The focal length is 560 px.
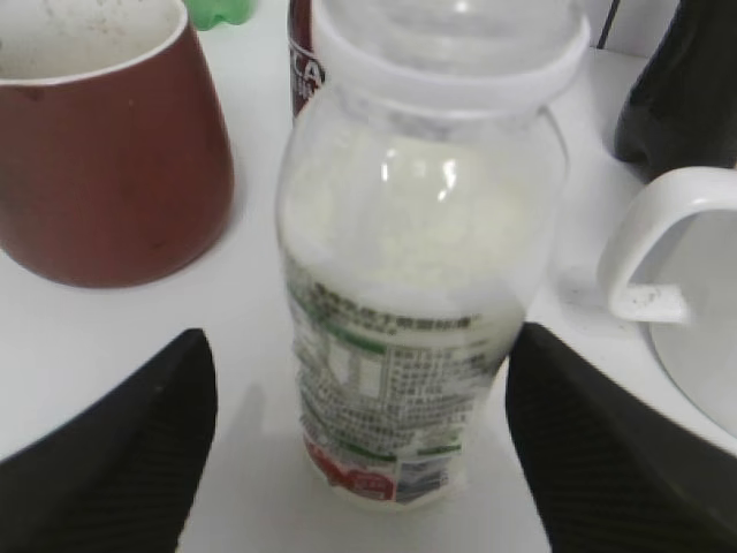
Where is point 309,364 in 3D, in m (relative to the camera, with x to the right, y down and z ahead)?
(-0.013, 0.023, 0.119)

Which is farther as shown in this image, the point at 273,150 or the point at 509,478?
the point at 273,150

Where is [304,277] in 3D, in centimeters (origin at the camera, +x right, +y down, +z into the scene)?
(-1.2, 0.4, 9.9)

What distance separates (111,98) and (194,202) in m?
0.047

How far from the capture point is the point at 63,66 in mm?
211

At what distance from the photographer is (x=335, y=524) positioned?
0.500ft

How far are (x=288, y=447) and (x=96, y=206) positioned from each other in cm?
9.4

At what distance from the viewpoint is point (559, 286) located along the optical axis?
217mm

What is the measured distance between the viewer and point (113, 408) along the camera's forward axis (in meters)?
0.087

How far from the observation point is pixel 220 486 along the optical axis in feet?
0.516

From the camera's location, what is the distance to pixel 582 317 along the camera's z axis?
0.207 m

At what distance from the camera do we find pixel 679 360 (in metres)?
0.183

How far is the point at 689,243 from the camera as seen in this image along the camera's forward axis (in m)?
0.182

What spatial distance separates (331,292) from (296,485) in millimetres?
87

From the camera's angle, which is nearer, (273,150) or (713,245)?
(713,245)

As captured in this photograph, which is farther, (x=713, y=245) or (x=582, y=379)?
(x=713, y=245)

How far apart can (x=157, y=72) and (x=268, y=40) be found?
19.5 centimetres

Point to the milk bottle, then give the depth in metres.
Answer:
[415, 289], 0.090 metres
